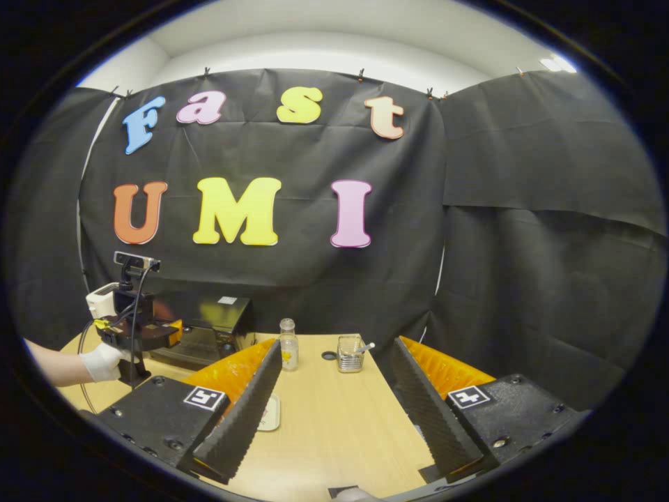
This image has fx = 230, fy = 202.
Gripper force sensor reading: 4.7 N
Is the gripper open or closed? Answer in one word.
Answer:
Open
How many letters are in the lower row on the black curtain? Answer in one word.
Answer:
Three
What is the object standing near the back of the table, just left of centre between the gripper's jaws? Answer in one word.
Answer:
Bottle
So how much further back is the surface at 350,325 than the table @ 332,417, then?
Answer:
Approximately 0.547 meters.
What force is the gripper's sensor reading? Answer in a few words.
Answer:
4.7 N
